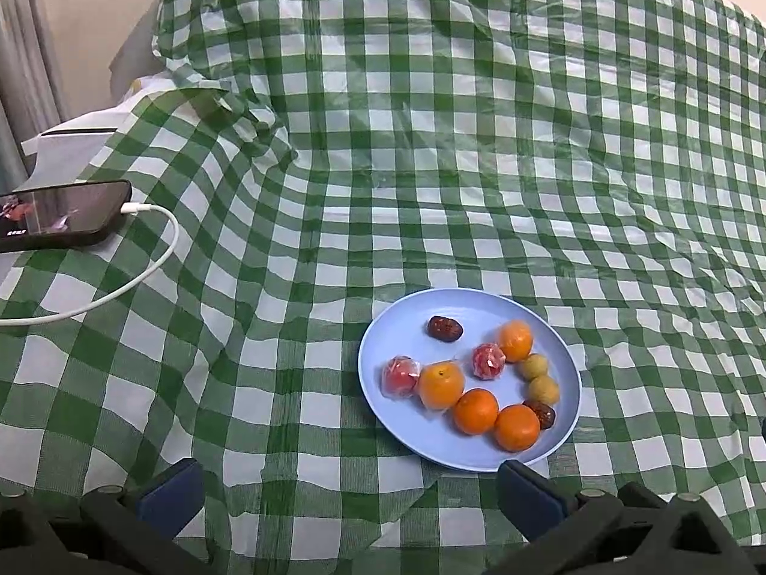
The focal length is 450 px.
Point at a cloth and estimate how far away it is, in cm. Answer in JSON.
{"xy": [585, 139], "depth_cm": 55.9}
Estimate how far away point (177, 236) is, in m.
0.357
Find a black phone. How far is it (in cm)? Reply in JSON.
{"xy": [71, 215], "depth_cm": 27.4}
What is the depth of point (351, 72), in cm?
53.9
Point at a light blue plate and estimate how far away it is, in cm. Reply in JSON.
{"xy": [398, 331], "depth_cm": 41.6}
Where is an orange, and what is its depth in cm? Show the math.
Position in the image: (475, 413)
Edge pixels: (461, 431), (491, 393)
Span in the image = sqrt((491 - 461)^2 + (431 - 393)^2) = 48 px
True span ≈ 3.9 cm
Depth = focal length * true span / span in the image = 450 * 3.9 / 48 = 36.6 cm
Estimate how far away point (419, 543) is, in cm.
29.5
